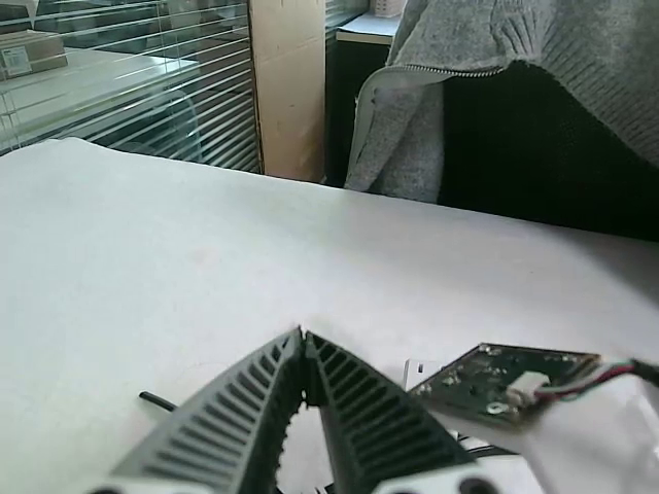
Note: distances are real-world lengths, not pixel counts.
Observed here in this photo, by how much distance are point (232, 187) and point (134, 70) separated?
0.45 metres

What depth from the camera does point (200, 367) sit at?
283mm

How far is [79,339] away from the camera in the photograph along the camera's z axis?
0.985 ft

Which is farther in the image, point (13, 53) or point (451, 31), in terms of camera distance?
point (13, 53)

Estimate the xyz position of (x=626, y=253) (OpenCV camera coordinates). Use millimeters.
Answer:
(261, 4, 410)

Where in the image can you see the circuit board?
[504, 372]

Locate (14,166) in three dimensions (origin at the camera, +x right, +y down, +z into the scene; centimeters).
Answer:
(-34.8, -9.1, 51.4)

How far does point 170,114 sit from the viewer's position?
0.87 m

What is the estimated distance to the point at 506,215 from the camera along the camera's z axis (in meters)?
0.50

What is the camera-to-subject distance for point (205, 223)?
1.399 ft

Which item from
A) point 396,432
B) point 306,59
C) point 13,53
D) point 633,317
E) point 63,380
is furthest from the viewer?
point 306,59

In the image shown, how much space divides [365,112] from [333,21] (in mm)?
1125

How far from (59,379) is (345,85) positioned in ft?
4.32

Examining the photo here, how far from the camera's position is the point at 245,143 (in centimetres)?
110.3

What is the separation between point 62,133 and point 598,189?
66.6cm

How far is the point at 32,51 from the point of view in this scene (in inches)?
25.39

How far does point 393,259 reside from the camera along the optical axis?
38.8 centimetres

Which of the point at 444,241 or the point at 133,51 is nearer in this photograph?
the point at 444,241
